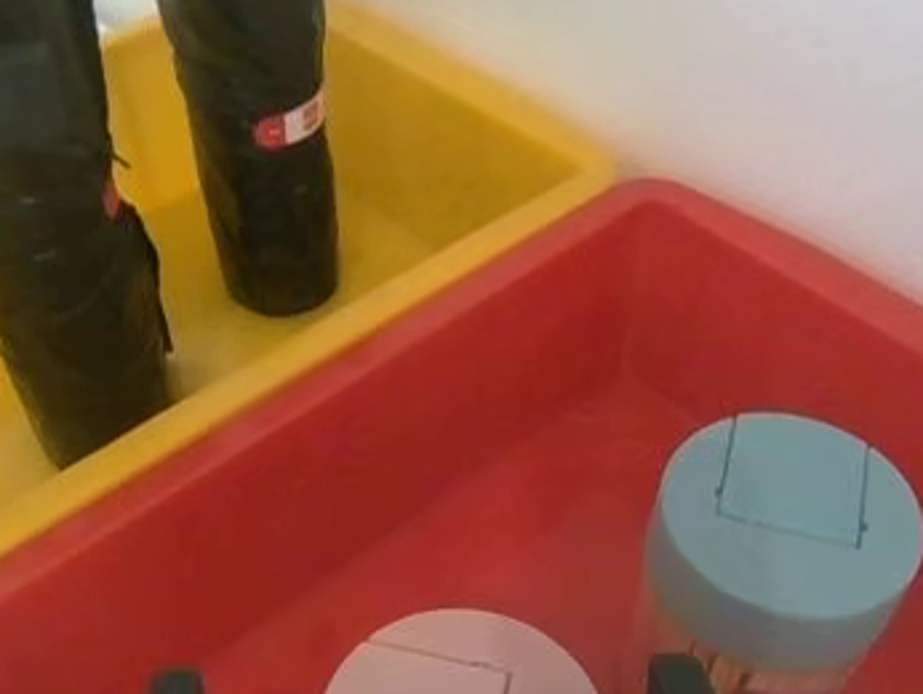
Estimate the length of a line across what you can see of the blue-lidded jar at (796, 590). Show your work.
Physical size ≈ 4.4 cm
Edge pixels: (647, 553), (892, 615)
Apparent size = √((892 − 647)² + (615 − 553)²) = 253 px
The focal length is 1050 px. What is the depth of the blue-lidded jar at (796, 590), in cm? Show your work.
Depth = focal length × physical size ÷ apparent size = 1050 × 4.4 ÷ 253 = 18.3 cm
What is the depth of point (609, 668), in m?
0.268
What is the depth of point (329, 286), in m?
0.355
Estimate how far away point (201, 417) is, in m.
0.240
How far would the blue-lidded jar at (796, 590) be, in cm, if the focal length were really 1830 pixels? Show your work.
Depth = focal length × physical size ÷ apparent size = 1830 × 4.4 ÷ 253 = 31.8 cm
